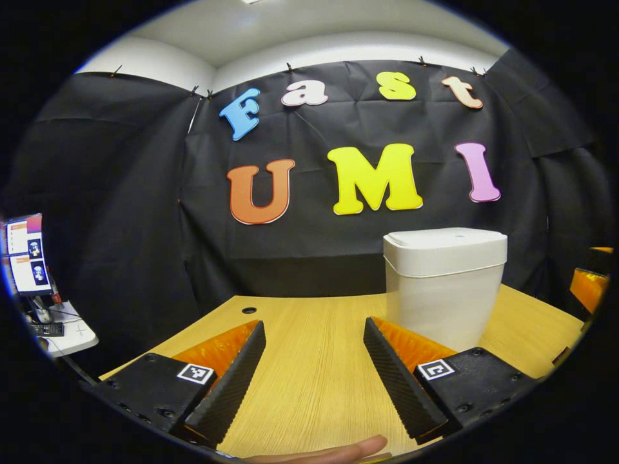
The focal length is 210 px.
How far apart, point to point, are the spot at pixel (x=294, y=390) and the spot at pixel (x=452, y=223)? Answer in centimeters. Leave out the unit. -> 74.3
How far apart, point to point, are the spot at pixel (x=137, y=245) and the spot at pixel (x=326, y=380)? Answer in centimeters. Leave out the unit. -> 72.7
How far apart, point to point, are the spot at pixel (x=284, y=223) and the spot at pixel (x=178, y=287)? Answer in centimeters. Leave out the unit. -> 51.9
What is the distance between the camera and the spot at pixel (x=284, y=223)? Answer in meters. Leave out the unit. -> 0.746
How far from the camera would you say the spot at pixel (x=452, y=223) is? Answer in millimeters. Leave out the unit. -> 620
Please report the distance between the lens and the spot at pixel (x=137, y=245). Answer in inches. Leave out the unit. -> 21.2
